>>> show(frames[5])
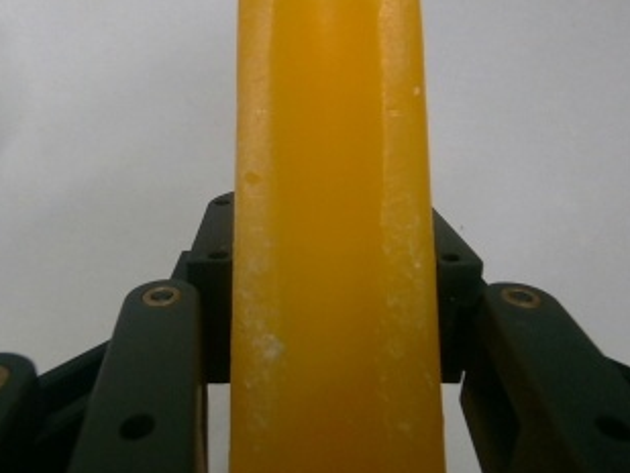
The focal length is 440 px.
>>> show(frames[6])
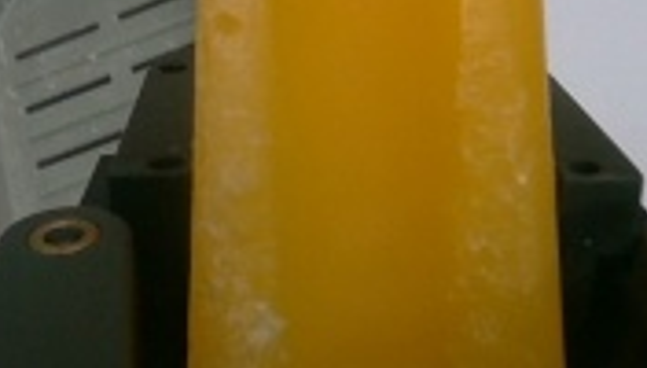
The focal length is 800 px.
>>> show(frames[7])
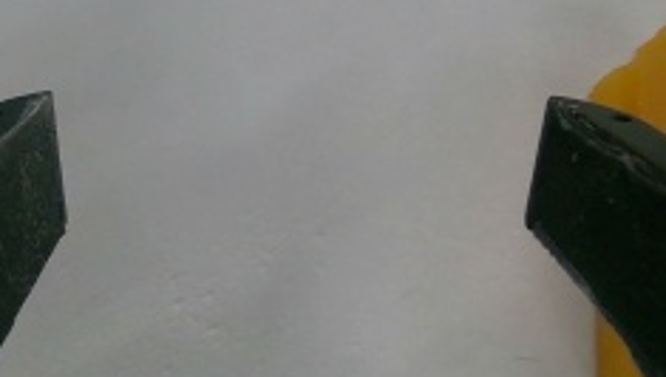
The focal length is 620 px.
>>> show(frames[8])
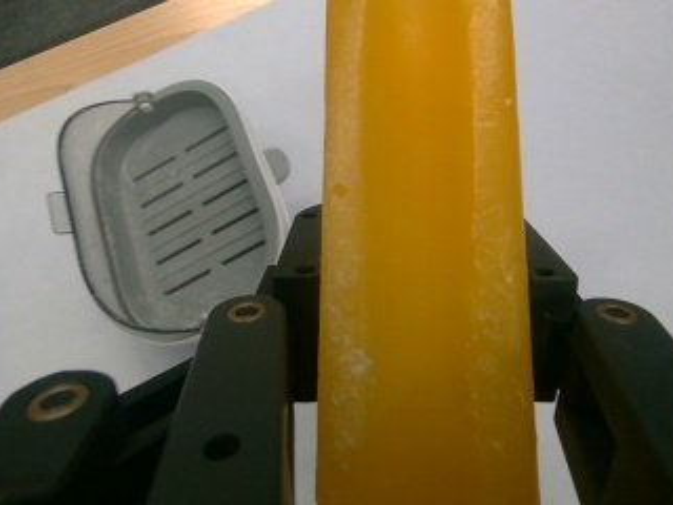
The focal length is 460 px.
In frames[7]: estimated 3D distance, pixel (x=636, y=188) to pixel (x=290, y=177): 12.1 cm
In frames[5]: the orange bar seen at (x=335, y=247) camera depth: 7.4 cm
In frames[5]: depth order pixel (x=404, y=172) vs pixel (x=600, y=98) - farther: pixel (x=600, y=98)
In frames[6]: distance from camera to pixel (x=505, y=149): 7.5 cm
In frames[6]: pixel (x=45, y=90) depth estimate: 21.3 cm
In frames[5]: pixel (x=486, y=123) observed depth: 22.2 cm
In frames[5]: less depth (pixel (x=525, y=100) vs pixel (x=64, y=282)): pixel (x=64, y=282)
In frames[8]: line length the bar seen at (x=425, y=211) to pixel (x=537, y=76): 25.3 cm
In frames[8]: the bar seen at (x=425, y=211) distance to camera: 7.4 cm
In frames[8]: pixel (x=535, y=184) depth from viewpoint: 25.3 cm
